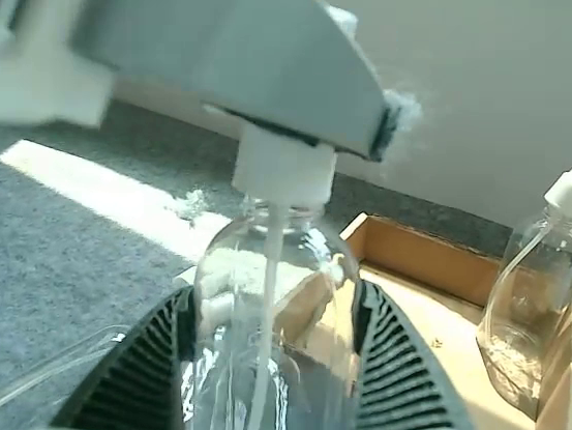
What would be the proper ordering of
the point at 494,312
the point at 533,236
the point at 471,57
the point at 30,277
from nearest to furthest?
the point at 533,236 → the point at 494,312 → the point at 30,277 → the point at 471,57

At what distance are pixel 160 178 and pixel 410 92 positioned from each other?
253 mm

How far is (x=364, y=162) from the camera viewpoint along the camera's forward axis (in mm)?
491

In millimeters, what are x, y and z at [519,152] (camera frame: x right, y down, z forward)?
(207, -55, 412)

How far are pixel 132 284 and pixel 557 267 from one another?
0.26m

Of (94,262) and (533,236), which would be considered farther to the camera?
(94,262)

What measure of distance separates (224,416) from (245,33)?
91 millimetres

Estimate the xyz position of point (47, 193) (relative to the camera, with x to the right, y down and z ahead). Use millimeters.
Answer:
(-210, -19, 413)

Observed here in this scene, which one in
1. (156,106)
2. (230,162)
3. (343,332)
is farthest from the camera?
(156,106)

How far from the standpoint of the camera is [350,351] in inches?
4.65

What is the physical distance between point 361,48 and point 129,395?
0.42 m

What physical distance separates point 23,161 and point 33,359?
0.873 ft

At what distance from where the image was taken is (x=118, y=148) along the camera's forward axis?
1.661 feet

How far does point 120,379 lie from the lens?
88mm

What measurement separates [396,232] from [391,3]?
212mm

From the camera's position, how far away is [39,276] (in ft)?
1.05

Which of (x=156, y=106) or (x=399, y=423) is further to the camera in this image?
(x=156, y=106)

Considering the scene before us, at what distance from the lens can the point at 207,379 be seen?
11.6 centimetres

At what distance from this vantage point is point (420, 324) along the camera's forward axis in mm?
314

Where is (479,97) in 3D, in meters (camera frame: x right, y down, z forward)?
(0.171, -0.103, 0.410)

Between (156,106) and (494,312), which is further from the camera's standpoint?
(156,106)

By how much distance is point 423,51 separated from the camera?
1.368 feet

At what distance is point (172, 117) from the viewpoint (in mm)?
597
